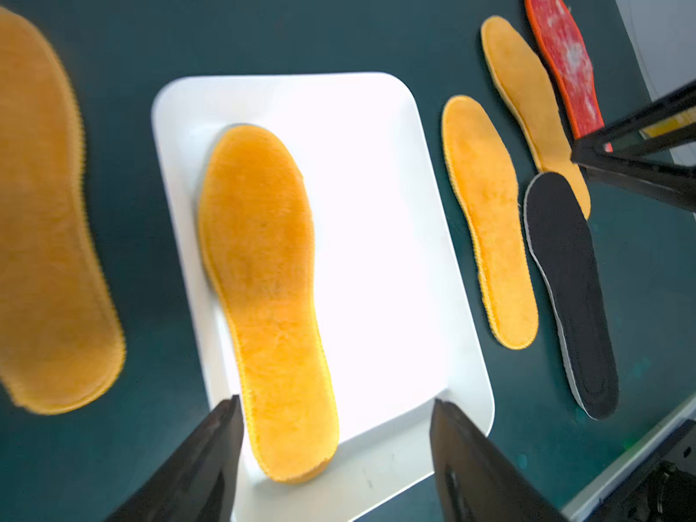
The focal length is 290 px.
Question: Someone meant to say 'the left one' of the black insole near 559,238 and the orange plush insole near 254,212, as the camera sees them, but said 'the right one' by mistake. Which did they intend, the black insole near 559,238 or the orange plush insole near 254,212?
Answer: the orange plush insole

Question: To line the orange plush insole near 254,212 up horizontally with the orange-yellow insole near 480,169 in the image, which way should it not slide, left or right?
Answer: left

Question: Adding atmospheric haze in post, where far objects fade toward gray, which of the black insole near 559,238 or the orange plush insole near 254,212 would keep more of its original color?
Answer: the orange plush insole

